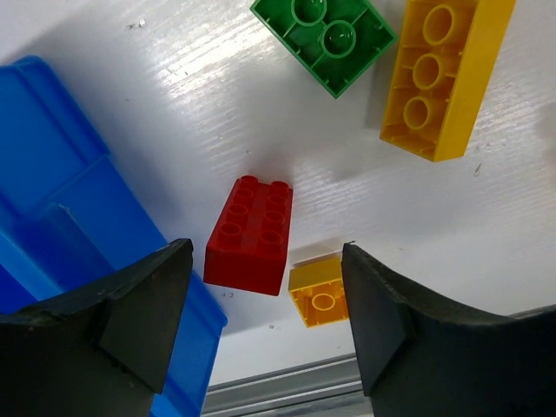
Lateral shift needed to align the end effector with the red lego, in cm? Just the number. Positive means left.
+0.6
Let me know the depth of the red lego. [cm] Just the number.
13.7
